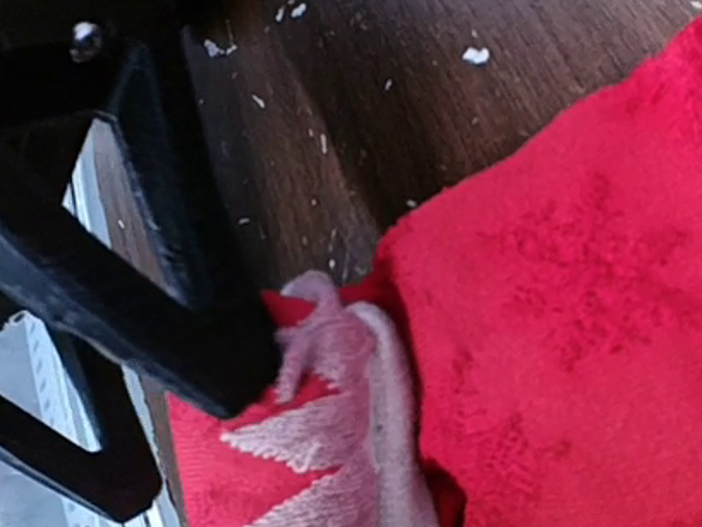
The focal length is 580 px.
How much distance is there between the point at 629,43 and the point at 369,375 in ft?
0.20

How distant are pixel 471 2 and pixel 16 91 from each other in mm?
74

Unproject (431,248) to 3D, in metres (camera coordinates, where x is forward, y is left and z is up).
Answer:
(0.083, -0.012, 0.002)

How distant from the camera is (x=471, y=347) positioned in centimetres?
7.8

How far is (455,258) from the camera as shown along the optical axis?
0.264 ft

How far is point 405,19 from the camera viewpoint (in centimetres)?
10.1

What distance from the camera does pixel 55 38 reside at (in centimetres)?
7.9

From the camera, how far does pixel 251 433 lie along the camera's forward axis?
79 millimetres

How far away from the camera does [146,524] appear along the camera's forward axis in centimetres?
19.1

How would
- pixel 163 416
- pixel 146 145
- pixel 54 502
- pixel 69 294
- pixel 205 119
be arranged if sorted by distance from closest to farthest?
pixel 69 294, pixel 146 145, pixel 205 119, pixel 163 416, pixel 54 502

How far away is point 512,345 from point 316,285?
3.2cm

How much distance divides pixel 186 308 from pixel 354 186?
4.6 cm

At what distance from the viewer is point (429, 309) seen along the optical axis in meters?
0.08

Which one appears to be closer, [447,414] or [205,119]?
[447,414]

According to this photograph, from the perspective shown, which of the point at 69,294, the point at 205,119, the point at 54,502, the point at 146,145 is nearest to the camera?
the point at 69,294

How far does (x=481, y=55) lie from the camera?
9.0 cm

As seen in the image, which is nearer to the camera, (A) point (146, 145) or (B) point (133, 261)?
(A) point (146, 145)

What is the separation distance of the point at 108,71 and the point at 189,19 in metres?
0.08

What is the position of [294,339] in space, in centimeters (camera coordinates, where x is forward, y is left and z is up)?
(8.4, 0.8, -1.1)

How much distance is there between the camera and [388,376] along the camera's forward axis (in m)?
0.09

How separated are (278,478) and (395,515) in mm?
18

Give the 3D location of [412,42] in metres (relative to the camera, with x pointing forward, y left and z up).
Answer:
(0.100, -0.011, 0.040)

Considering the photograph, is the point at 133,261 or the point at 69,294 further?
the point at 133,261
